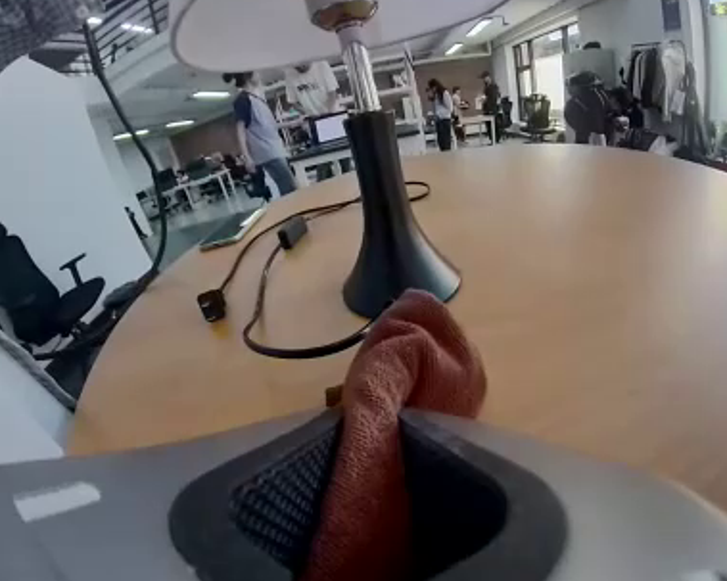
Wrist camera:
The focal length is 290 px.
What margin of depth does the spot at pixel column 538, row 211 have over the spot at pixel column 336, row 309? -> 67 millimeters
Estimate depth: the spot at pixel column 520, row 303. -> 173 millimeters
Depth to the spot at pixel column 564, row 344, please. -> 138 millimeters
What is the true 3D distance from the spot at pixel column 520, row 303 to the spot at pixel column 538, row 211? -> 175 millimeters
